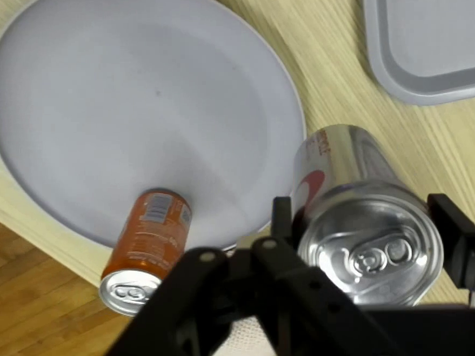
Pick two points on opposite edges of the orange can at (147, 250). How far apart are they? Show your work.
Actual size ≈ 11.3 cm
Edge pixels: (120, 313), (174, 192)
Size in the image = √((174 − 120)² + (313 − 192)²) = 133 px
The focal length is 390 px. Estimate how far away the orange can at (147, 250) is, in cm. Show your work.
Distance = focal length × actual size ÷ size in the image = 390 × 11.3 ÷ 133 = 33.1 cm
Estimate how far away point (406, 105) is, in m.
0.351
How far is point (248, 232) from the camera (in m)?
0.401
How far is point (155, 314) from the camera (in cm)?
9.2
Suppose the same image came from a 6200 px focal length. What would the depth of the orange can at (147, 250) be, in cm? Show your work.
Distance = focal length × actual size ÷ size in the image = 6200 × 11.3 ÷ 133 = 526.8 cm
